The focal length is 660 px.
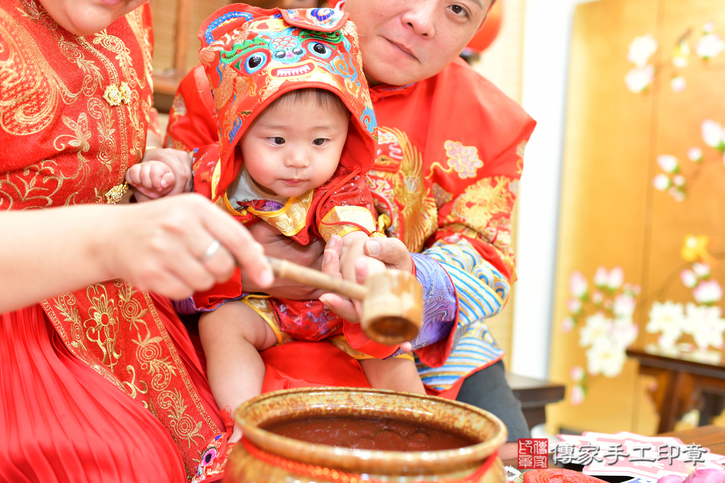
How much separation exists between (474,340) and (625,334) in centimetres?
213

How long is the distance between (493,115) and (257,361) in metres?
0.68

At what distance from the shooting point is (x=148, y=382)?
2.93 feet

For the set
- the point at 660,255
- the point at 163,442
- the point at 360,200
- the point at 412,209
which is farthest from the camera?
the point at 660,255

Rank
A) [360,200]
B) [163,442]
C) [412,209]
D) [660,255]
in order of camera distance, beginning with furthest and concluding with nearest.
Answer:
1. [660,255]
2. [412,209]
3. [360,200]
4. [163,442]

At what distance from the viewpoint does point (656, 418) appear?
9.75ft

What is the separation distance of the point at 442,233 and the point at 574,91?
251 centimetres

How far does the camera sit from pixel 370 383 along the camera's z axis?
1058 mm

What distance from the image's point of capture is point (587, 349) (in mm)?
3295

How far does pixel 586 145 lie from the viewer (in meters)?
3.38

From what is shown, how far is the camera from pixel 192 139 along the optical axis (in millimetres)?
1219

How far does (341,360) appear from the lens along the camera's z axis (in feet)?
3.50

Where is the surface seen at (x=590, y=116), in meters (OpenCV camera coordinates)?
(1.17, -0.64, 3.37)

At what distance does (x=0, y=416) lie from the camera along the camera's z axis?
0.70m

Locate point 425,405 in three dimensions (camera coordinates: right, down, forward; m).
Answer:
(0.06, 0.16, 0.64)

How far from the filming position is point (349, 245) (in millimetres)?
920

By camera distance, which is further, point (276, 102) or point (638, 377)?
point (638, 377)

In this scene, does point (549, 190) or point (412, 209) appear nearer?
point (412, 209)

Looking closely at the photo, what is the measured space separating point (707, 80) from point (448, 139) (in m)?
2.10

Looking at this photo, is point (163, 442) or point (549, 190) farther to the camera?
point (549, 190)

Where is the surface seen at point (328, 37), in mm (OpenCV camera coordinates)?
(-49, -298, 956)

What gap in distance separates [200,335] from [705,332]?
249 cm

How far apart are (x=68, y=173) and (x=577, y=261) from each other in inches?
117
